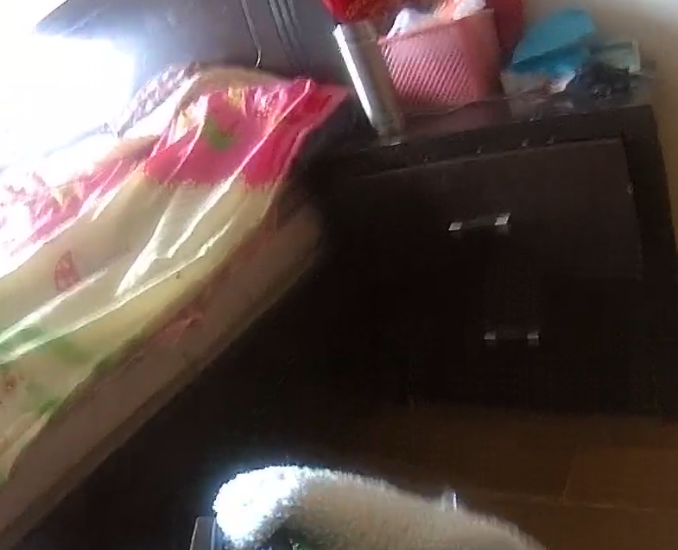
The depth of the surface at x=508, y=337 minus the depth of the surface at x=630, y=204 comes out to 19.4 cm.
The camera sees the surface at x=91, y=108 at a depth of 156.9 cm.
The surface at x=133, y=492 and the surface at x=389, y=41 differ in depth, and the closer of them is the surface at x=133, y=492.
